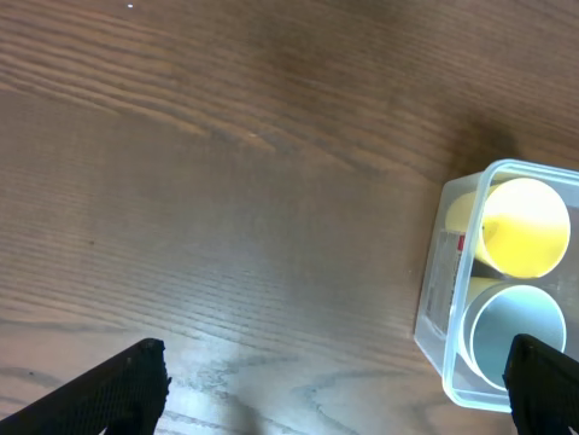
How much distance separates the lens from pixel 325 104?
360 millimetres

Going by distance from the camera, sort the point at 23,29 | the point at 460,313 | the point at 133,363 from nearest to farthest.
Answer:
the point at 133,363, the point at 460,313, the point at 23,29

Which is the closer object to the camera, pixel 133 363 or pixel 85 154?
pixel 133 363

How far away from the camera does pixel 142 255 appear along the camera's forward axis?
1.181 ft

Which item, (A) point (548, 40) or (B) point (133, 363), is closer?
(B) point (133, 363)

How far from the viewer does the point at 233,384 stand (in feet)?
1.21

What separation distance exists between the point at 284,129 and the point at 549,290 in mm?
313

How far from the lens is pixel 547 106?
0.37 meters

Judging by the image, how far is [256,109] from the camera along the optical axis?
0.36 m

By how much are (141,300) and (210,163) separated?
0.14 meters

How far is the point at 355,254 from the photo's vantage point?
368mm

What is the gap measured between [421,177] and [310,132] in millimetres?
114

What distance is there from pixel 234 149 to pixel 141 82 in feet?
0.32

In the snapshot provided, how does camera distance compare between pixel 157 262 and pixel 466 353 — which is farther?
pixel 157 262

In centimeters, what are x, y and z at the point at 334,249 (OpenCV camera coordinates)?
(4.3, 3.0, 36.7)

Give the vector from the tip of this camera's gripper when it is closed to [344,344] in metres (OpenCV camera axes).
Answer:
(0.044, 0.088, 0.276)

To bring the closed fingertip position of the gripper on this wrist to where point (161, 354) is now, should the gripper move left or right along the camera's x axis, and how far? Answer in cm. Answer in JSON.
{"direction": "left", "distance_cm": 4.0}

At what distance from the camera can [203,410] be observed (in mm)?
368

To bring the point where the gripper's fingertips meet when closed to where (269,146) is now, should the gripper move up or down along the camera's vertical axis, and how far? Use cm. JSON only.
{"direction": "up", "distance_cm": 9.8}

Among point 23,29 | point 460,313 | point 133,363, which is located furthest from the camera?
point 23,29

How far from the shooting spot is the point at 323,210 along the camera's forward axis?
1.196 feet

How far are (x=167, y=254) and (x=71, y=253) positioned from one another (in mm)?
80

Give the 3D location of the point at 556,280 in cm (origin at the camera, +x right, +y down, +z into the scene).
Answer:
(27.5, 6.5, 37.6)

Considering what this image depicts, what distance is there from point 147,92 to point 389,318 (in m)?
0.30

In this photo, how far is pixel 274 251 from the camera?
364 mm

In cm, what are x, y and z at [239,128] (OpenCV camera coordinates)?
(-4.4, -8.0, 35.8)

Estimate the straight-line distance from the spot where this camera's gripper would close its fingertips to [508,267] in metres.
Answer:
0.25
